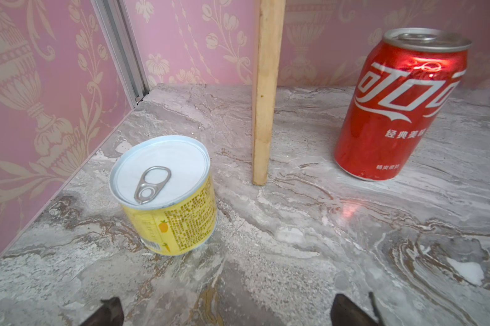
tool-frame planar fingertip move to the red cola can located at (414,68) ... 13.1 cm right; 8.9 cm up
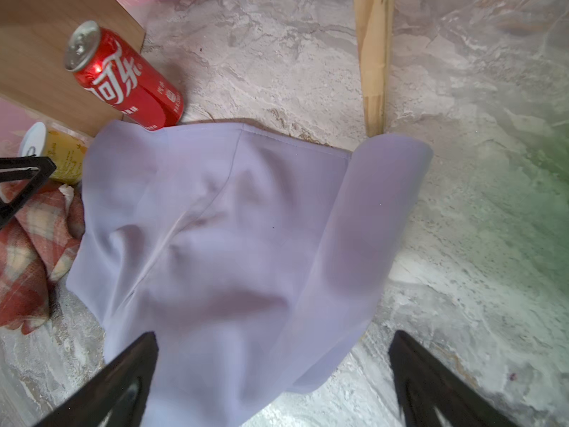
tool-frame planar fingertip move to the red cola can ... 16.1 cm left; 9.7 cm up
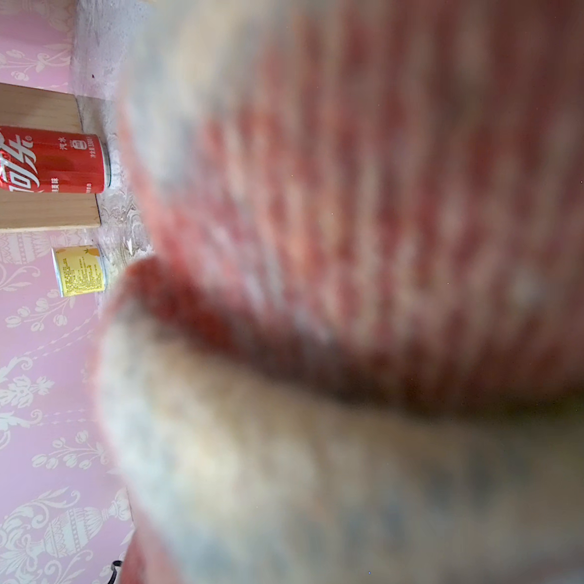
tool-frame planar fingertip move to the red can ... 28.2 cm left; 4.4 cm up
